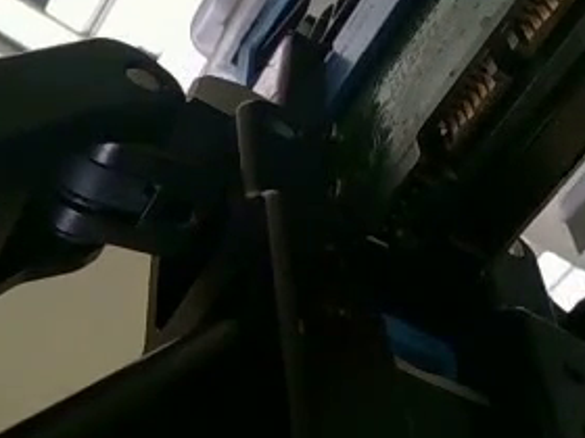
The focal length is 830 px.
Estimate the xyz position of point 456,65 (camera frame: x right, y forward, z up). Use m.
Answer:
(0.022, 0.111, 0.021)

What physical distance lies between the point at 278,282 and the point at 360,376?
0.044 ft

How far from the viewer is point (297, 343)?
8.1 centimetres

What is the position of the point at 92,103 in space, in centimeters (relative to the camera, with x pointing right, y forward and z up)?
(-2.4, 10.0, 1.4)

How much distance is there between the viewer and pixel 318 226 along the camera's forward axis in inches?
3.94

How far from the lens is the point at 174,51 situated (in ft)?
0.94

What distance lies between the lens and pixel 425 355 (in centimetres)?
10.9

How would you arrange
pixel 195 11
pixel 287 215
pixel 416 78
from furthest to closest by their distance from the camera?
1. pixel 195 11
2. pixel 416 78
3. pixel 287 215

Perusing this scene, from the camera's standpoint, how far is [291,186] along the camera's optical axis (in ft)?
0.35

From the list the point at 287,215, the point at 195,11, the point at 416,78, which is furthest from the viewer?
the point at 195,11

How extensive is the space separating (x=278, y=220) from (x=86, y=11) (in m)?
0.21

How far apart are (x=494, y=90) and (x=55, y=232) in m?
0.06

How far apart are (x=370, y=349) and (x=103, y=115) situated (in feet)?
0.14

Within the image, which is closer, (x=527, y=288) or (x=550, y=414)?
(x=550, y=414)

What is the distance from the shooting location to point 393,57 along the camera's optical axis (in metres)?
0.13

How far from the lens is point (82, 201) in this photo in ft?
0.34

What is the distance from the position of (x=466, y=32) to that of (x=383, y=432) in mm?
59

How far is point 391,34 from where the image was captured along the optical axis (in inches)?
5.28

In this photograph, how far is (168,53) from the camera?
28.6 cm

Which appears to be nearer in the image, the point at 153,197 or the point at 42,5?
the point at 153,197

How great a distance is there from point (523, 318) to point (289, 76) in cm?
6.2

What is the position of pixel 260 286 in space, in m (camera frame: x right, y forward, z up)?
(-0.003, 0.091, -0.007)

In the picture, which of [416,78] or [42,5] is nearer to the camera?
[416,78]
